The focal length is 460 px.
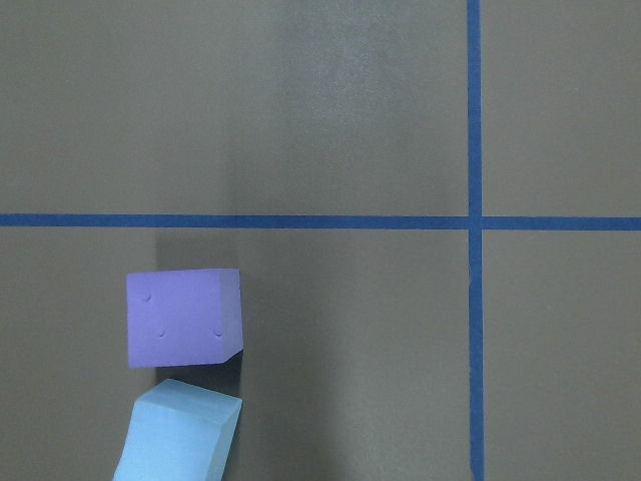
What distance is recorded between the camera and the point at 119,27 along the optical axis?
377mm

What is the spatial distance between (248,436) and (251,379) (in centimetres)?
4.3

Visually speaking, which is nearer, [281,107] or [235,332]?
[235,332]

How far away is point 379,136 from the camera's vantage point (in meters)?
0.36

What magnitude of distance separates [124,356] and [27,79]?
23.9 cm

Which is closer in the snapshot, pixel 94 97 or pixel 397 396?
pixel 397 396

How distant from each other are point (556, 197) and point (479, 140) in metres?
0.07

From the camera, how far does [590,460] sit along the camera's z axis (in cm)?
34.0

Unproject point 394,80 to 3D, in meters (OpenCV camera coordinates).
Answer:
(0.058, -0.125, 0.365)

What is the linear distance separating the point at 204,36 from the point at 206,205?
0.14 m

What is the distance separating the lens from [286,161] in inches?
14.34

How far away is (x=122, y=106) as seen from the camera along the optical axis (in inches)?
14.66

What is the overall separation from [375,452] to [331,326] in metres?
0.10

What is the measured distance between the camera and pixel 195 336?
0.30 metres

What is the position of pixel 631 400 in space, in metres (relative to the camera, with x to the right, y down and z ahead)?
(0.231, 0.120, 0.342)

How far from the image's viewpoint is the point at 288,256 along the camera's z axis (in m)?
0.36

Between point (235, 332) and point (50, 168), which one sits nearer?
point (235, 332)

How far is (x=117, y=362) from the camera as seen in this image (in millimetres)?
359

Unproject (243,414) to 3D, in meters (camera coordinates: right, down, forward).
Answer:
(-0.059, 0.134, 0.353)

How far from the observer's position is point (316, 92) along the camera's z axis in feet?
1.21

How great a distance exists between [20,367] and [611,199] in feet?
1.56
